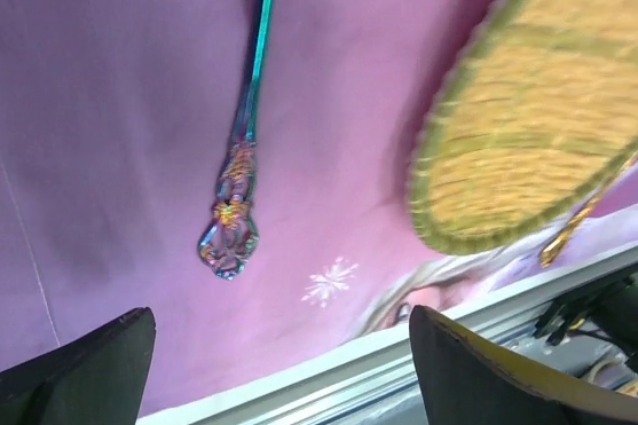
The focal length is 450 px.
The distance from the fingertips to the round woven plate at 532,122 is 0.158m.
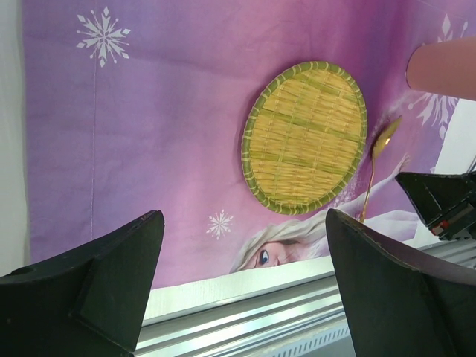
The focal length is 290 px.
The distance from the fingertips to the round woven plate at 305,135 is 0.222m.
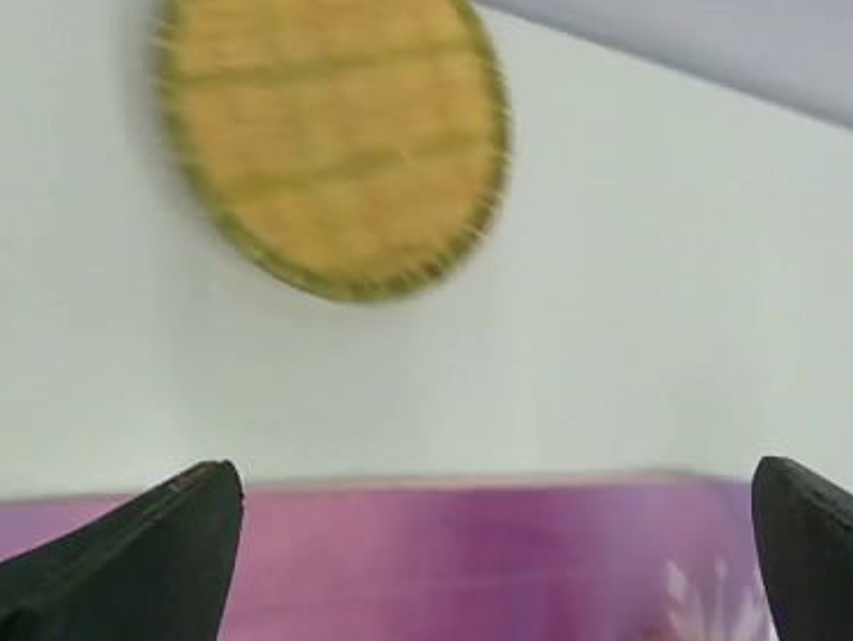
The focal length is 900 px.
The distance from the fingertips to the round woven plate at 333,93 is 0.303m.
